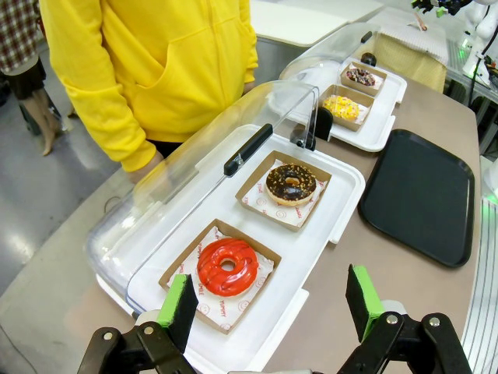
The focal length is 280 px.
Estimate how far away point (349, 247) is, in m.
0.462
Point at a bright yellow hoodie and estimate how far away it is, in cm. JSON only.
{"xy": [149, 69], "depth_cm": 47.4}
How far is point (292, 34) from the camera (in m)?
1.075
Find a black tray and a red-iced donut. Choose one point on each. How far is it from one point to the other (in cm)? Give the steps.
Black tray: pixel (417, 199), depth ≈ 52.8 cm
Red-iced donut: pixel (223, 282), depth ≈ 38.4 cm
Difference across the image ≈ 41.0 cm
Depth difference = 52.8 − 38.4 = 14.4 cm
Distance = √(difference across the image² + depth difference²) = √(41.0² + 14.4²) = 43.5 cm
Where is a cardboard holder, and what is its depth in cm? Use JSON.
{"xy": [322, 175], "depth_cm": 53.9}
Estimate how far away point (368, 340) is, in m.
0.078
